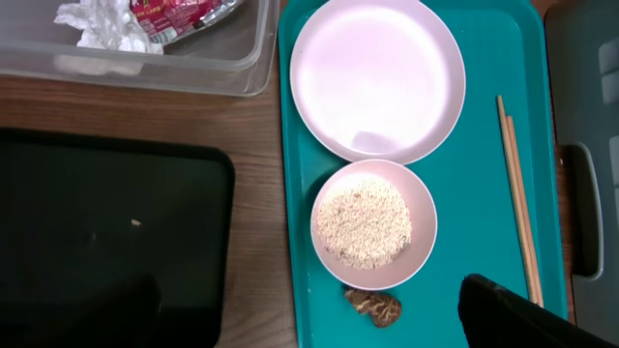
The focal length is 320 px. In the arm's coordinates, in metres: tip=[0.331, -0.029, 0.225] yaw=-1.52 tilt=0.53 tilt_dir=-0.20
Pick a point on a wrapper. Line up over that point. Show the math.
Wrapper: pixel (179, 14)
Spot straight below the gripper: (276, 219)
Gap right in the image ≈ -0.093 m
Gap up in the image ≈ 0.189 m
Image right, in the arm's axes = (cos(yaw), sin(yaw)) = (cos(-1.52), sin(-1.52)) = (0.051, -0.999)
Image up, in the arm's axes = (-sin(yaw), cos(yaw)) = (0.999, 0.051)
Move = gap right × image right + gap up × image up = -0.093 × (0.051, -0.999) + 0.189 × (0.999, 0.051) = (0.184, 0.103) m
New position = tip + move = (0.331, -0.029) + (0.184, 0.103) = (0.515, 0.074) m
Length of the move = √(0.184² + 0.103²) = 0.211 m
Lined up to begin with (within 0.02 m)? 0.211 ≥ 0.02, so no
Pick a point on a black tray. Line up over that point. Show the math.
Black tray: pixel (106, 241)
Spot straight below the gripper: (276, 219)
Gap right in the image ≈ -0.164 m
Gap up in the image ≈ -0.020 m
Image right, in the arm's axes = (cos(yaw), sin(yaw)) = (cos(-1.52), sin(-1.52)) = (0.051, -0.999)
Image up, in the arm's axes = (-sin(yaw), cos(yaw)) = (0.999, 0.051)
Move = gap right × image right + gap up × image up = -0.164 × (0.051, -0.999) + (-0.020) × (0.999, 0.051) = (-0.028, 0.163) m
New position = tip + move = (0.331, -0.029) + (-0.028, 0.163) = (0.303, 0.134) m
Length of the move = √((-0.028)² + 0.163²) = 0.165 m
Lined up to begin with (within 0.02 m)? 0.165 ≥ 0.02, so no
